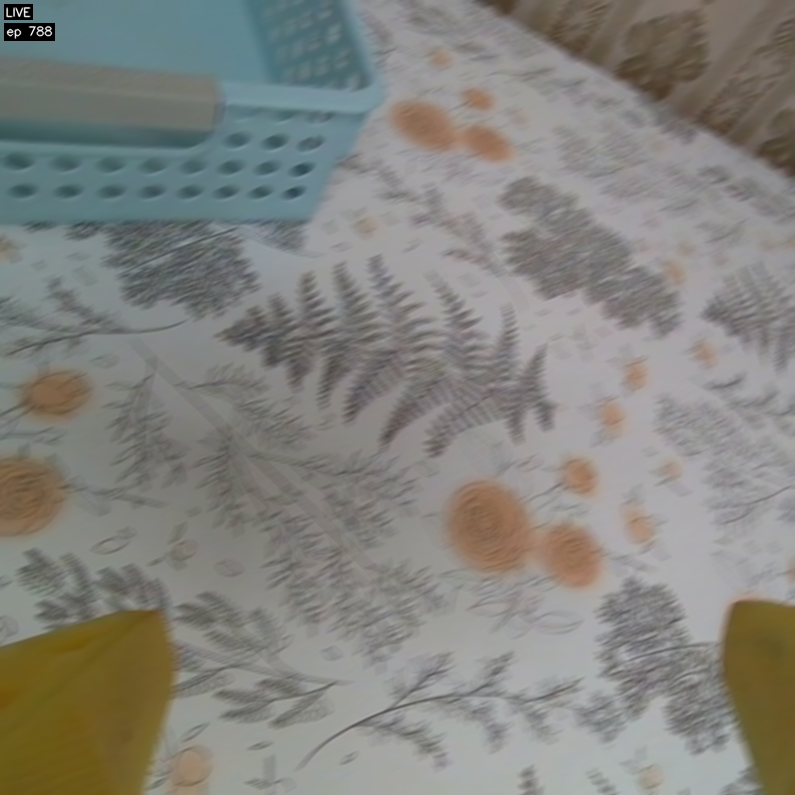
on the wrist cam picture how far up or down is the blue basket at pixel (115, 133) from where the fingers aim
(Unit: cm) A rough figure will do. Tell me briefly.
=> Go 6 cm up.
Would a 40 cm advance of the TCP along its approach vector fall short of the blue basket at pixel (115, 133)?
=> no
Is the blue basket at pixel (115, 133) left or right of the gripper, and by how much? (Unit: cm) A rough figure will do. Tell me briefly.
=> Estimate: 11 cm to the left.
